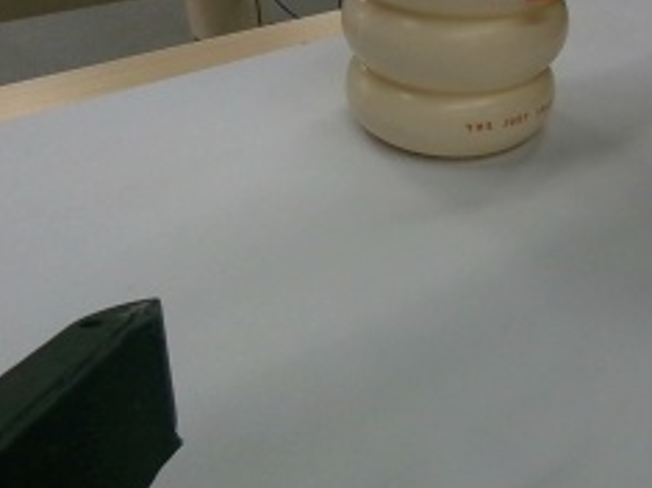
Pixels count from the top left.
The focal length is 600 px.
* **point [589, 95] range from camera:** 13 inches
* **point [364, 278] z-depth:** 9 inches
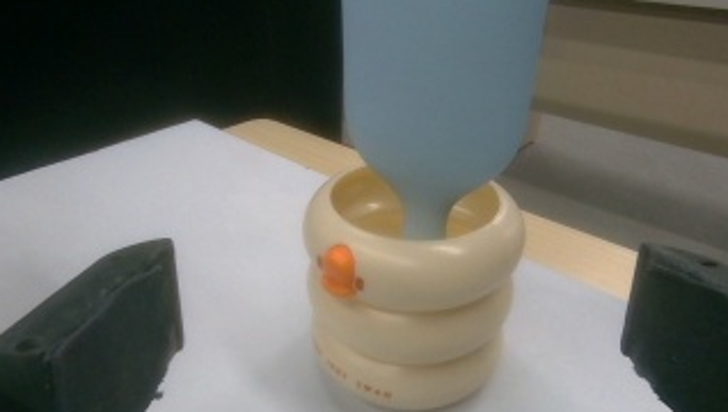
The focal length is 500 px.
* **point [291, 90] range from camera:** 60 inches
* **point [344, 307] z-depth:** 9 inches
